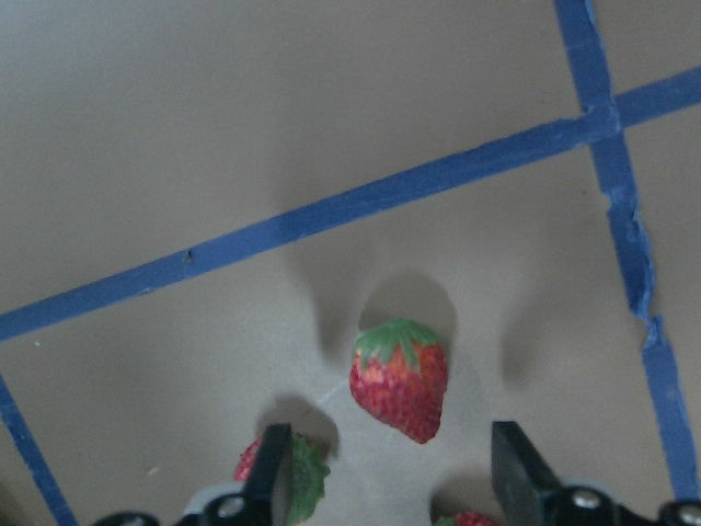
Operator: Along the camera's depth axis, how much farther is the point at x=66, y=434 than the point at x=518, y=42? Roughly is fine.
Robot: 56 millimeters.
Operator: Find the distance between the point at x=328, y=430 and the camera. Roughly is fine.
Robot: 185 millimeters.
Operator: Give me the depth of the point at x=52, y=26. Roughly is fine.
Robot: 164 millimeters.
